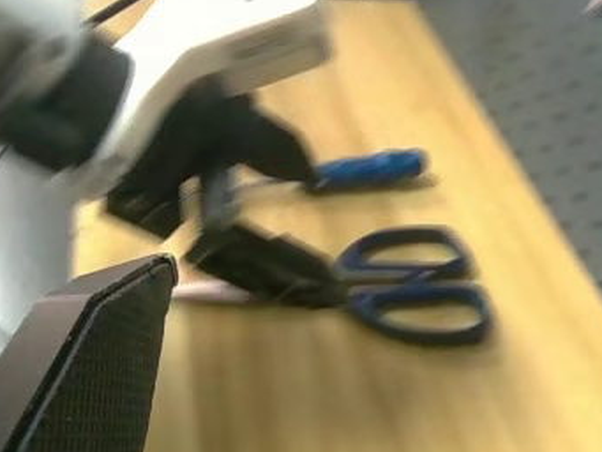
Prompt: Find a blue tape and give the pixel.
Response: No blue tape in view.

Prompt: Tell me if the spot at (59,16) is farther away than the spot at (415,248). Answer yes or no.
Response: No.

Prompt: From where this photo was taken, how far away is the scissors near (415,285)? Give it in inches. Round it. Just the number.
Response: 15

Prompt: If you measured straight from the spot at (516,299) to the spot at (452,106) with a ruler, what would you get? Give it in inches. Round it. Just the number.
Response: 8

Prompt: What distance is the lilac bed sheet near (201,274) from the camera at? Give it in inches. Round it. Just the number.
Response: Not in this picture.

